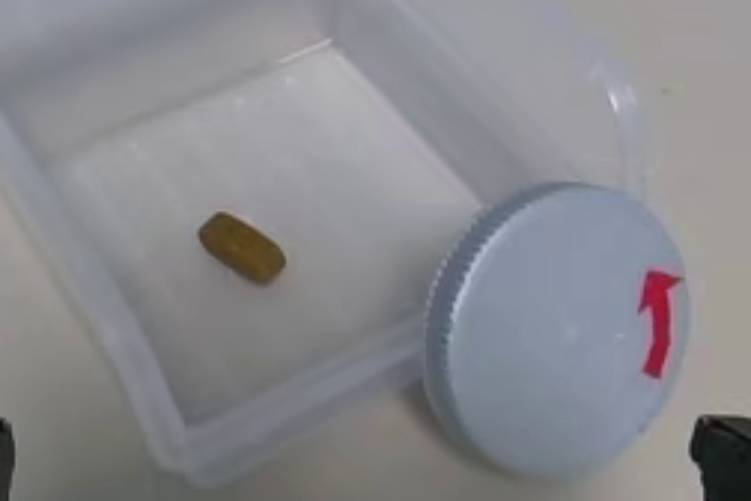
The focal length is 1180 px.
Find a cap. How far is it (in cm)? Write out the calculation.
Pixel: (561, 296)
Opposite edges: (557, 186), (557, 478)
Apparent size = 478 - 186 = 292 px
Real size ≈ 5.0 cm
Distance from the camera = focal length × real size / apparent size = 1180 × 5.0 / 292 = 20.2 cm
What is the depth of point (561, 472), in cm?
20.1
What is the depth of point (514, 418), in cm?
19.6
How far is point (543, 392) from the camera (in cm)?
19.6
